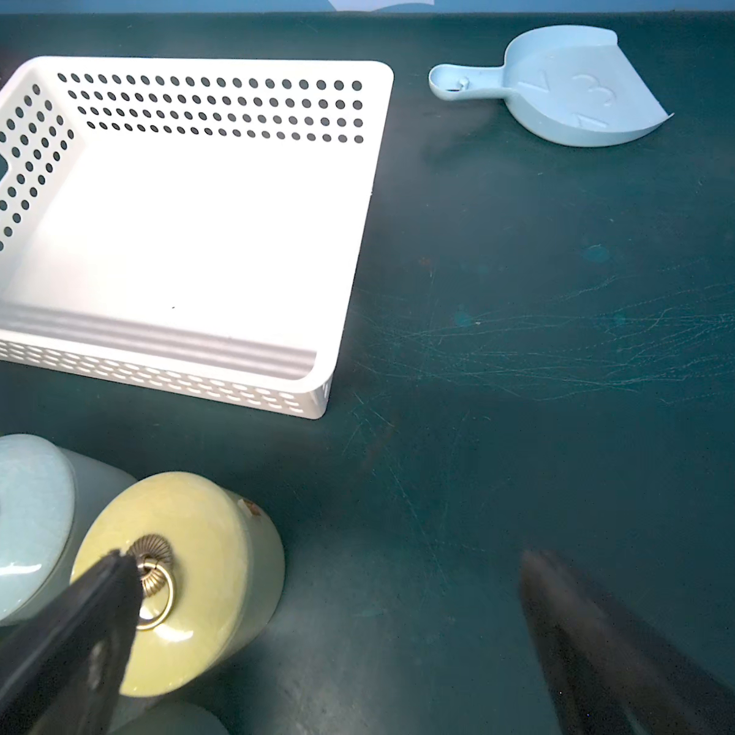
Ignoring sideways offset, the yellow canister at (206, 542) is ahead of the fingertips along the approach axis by 6.4 centimeters.
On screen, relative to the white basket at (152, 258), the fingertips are lower.
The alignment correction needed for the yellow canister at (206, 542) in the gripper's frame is 5.2 centimeters left and 6.2 centimeters down.
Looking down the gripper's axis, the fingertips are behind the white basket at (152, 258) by 30.6 centimeters.
